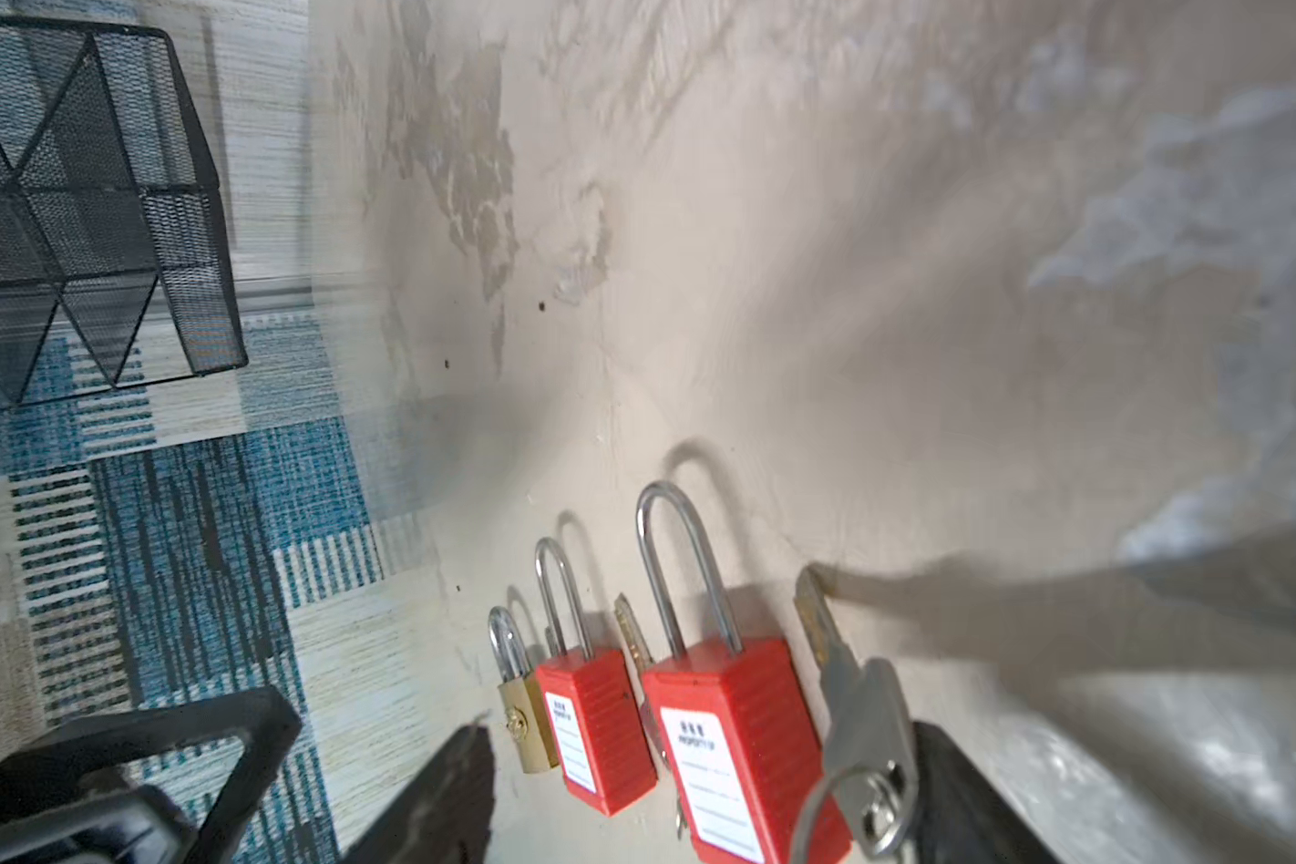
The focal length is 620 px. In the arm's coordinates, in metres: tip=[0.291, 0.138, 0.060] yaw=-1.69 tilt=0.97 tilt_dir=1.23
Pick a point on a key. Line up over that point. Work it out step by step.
Key: at (860, 730)
Going straight down, the gripper lands at: (879, 652)
Error right in the image ≈ 0.012 m (measured in the arm's xy plane; from this camera angle, the point appears left of the landing spot)
Error up in the image ≈ 0.002 m
Image right, in the arm's axes = (cos(yaw), sin(yaw)) = (cos(-1.69), sin(-1.69)) = (-0.119, -0.993)
Image up, in the arm's axes = (-sin(yaw), cos(yaw)) = (0.993, -0.119)
Move = error right × image right + error up × image up = 0.012 × (-0.119, -0.993) + 0.002 × (0.993, -0.119) = (0.001, -0.012) m
Target = tip + move = (0.291, 0.138) + (0.001, -0.012) = (0.292, 0.126) m
Distance to move = √(0.001² + (-0.012)²) = 0.012 m
Lined up already (within 0.02 m)? 0.012 < 0.02, so yes
